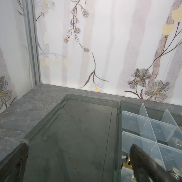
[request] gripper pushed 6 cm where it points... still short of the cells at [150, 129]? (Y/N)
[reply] Y
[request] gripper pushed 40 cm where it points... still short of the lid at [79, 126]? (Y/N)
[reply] N
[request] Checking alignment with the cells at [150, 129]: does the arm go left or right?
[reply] Right
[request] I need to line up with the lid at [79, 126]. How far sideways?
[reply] Right by 0.4 cm
